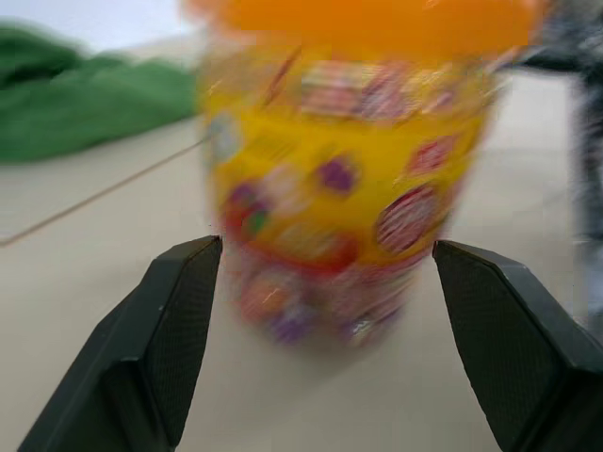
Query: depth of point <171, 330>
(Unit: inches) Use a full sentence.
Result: The distance between the camera and point <171, 330> comes out to 2.5 inches.
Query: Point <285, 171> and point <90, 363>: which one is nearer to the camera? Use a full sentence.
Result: Point <285, 171> and point <90, 363> differ in depth, and the closer of them is point <90, 363>.
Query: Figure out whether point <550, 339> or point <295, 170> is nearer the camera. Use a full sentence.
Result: Of point <295, 170> and point <550, 339>, the camera is closer to point <550, 339>.
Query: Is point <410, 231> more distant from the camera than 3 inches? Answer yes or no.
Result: yes
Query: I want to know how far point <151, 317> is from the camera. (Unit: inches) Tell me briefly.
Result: Point <151, 317> lies at roughly 2.4 inches from the camera.
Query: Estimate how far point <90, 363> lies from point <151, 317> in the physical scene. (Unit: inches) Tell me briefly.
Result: The distance separating point <151, 317> and point <90, 363> is roughly 0.4 inches.
